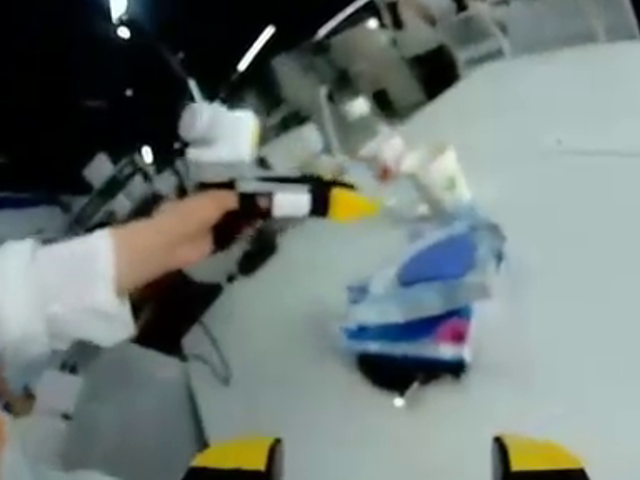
Which one's further back, the spot at (475,179) or the spot at (379,312)? the spot at (475,179)
Which one's further back, the spot at (230,327) or the spot at (534,417)? the spot at (230,327)
Which one's further back, the spot at (270,205) or the spot at (577,112)? the spot at (577,112)
From this vantage point, how far off is the spot at (585,165) in millimeters? roughly 322 millimeters
